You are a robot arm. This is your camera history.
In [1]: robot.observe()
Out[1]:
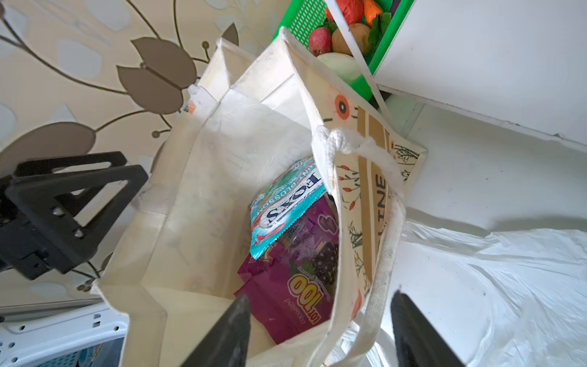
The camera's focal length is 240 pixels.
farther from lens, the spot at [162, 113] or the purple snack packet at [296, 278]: the spot at [162, 113]
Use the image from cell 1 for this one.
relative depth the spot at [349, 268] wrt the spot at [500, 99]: -47mm
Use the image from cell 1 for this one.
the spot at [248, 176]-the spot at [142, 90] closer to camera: the spot at [248, 176]
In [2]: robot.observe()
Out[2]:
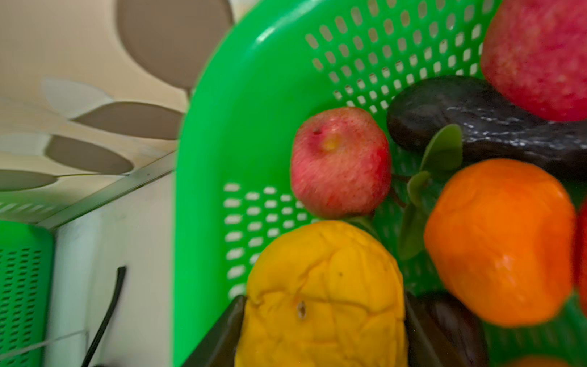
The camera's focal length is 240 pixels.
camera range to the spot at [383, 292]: 77mm
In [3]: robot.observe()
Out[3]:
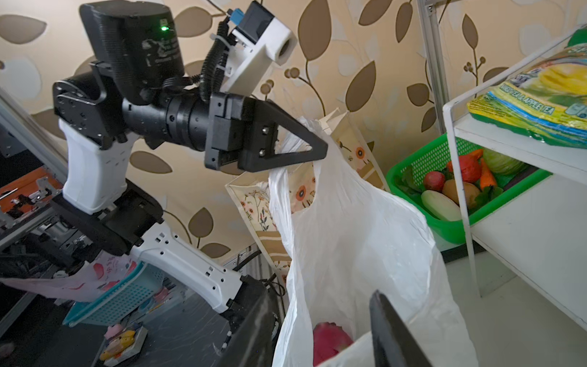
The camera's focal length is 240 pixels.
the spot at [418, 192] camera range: 615mm
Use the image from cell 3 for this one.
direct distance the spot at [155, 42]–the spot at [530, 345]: 596mm
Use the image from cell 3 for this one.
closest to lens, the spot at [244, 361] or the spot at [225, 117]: the spot at [244, 361]
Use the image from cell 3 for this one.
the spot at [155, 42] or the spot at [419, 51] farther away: the spot at [419, 51]
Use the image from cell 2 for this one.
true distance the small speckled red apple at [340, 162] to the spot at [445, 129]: 49mm
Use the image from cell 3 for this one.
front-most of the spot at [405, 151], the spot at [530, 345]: the spot at [530, 345]
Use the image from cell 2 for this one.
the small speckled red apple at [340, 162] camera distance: 119mm
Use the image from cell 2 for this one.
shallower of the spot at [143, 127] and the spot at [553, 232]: the spot at [553, 232]
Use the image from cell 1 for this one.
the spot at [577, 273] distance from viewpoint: 244mm
